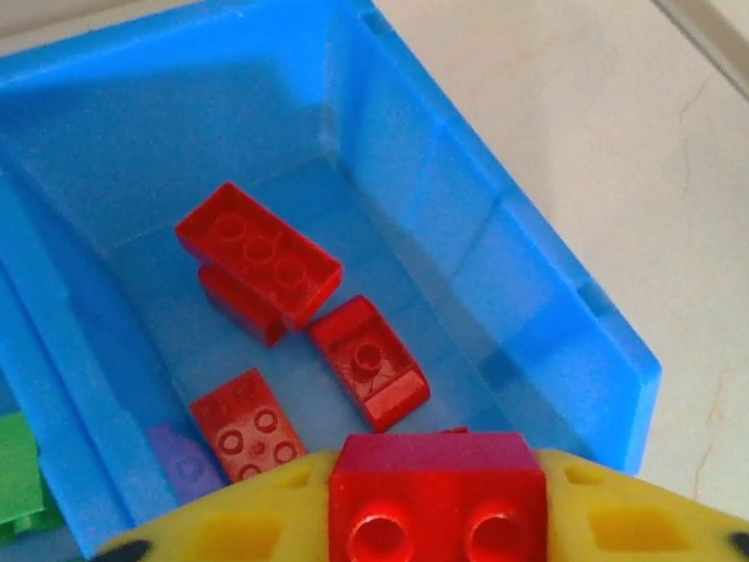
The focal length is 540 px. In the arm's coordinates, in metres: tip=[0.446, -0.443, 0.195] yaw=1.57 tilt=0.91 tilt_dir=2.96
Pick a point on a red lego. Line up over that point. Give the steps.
Red lego: pixel (439, 514)
Spot straight below the gripper: (439, 481)
Error right in the picture ≈ -0.005 m
Error up in the picture ≈ -0.006 m
Picture right, in the arm's axes = (cos(yaw), sin(yaw)) = (cos(1.57), sin(1.57)) = (0.001, 1.000)
Picture up, in the arm's axes = (-sin(yaw), cos(yaw)) = (-1.000, 0.001)
Move = error right × picture right + error up × picture up = -0.005 × (0.001, 1.000) + (-0.006) × (-1.000, 0.001) = (0.006, -0.005) m
Target = tip + move = (0.446, -0.443) + (0.006, -0.005) = (0.452, -0.448) m
Length of the move = √(0.006² + (-0.005)²) = 0.008 m
Lined up before moving (within 0.02 m)? 0.008 < 0.02, so yes
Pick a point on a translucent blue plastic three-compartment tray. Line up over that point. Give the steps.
Translucent blue plastic three-compartment tray: pixel (276, 87)
Spot straight below the gripper: (439, 481)
Error right in the picture ≈ -0.051 m
Error up in the picture ≈ 0.166 m
Picture right, in the arm's axes = (cos(yaw), sin(yaw)) = (cos(1.57), sin(1.57)) = (0.001, 1.000)
Picture up, in the arm's axes = (-sin(yaw), cos(yaw)) = (-1.000, 0.001)
Move = error right × picture right + error up × picture up = -0.051 × (0.001, 1.000) + 0.166 × (-1.000, 0.001) = (-0.166, -0.051) m
Target = tip + move = (0.446, -0.443) + (-0.166, -0.051) = (0.280, -0.494) m
Length of the move = √((-0.166)² + (-0.051)²) = 0.174 m
Lined up before moving (within 0.02 m)? 0.174 ≥ 0.02, so no
